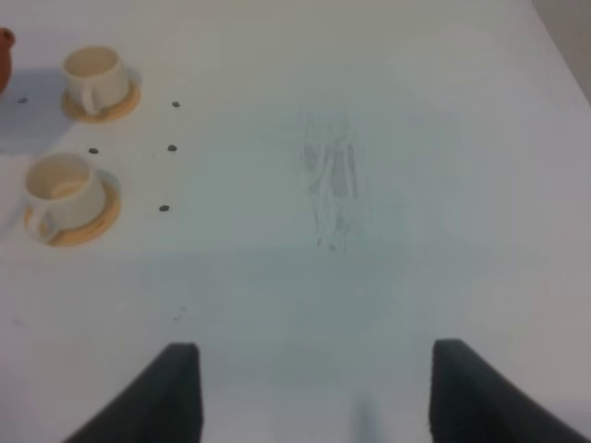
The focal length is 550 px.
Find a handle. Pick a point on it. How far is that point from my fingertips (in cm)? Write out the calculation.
Where the fingertips would meet: at (315, 367), depth: about 12.0 cm
Handle: at (42, 228), depth: about 41.9 cm
Ahead = object depth - fingertip depth = 41.9 - 12.0 = 29.9 cm
Right of the fingertips: about -19.2 cm
Down from the fingertips: about -2.8 cm
Distance = sqrt(ahead^2 + right^2 + down^2) = sqrt(29.9^2 + (-19.2)^2 + (-2.8)^2) = 35.6 cm
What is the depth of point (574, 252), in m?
0.432
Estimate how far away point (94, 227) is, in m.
0.440
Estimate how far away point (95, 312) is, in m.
0.399
